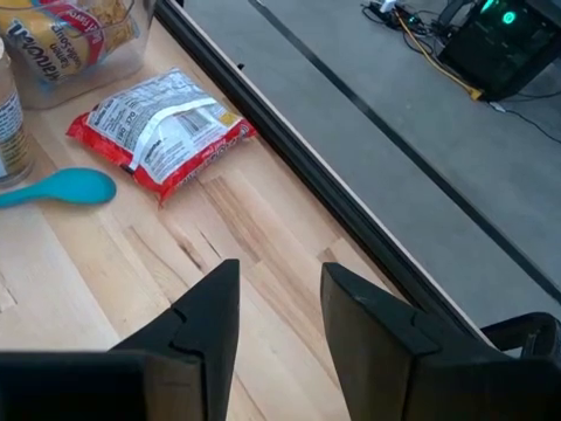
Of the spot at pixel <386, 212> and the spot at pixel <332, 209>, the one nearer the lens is the spot at pixel <332, 209>.
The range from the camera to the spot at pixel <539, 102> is 279.6 cm.
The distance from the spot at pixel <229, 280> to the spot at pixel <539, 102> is 334.3 cm.
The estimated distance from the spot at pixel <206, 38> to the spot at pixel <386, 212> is 138.7 cm.
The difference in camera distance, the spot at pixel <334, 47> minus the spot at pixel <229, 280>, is 221.9 cm.
